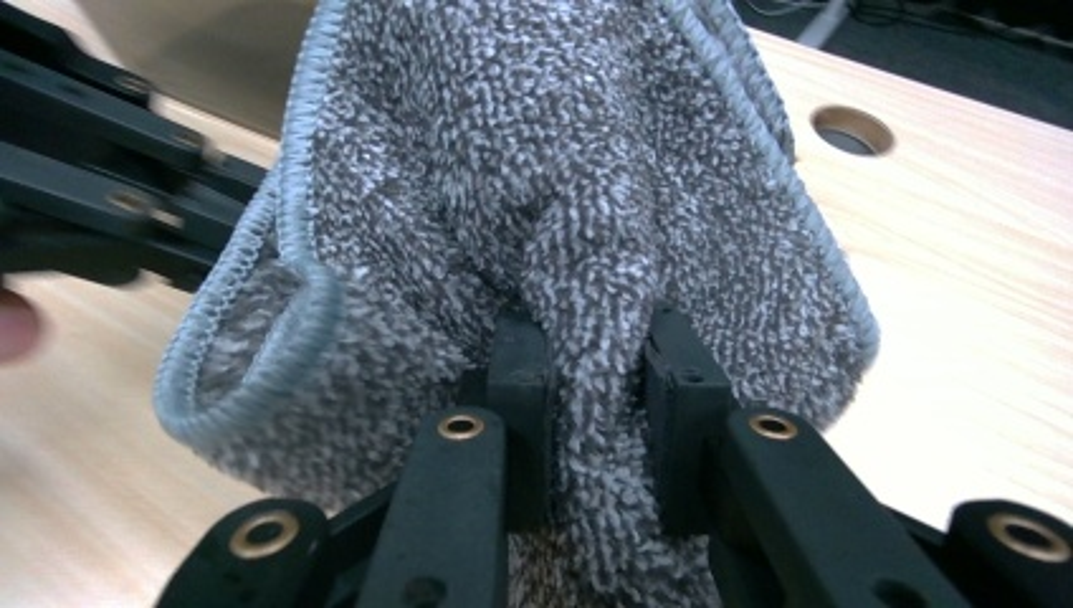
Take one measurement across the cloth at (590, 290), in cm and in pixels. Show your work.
Actual size: about 11.8 cm
Opposite edges: (279, 155), (850, 404)
Apparent size = sqrt((850 - 279)^2 + (404 - 155)^2) = 623 px
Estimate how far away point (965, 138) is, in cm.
33.8
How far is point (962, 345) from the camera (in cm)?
24.6
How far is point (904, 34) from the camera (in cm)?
168.9
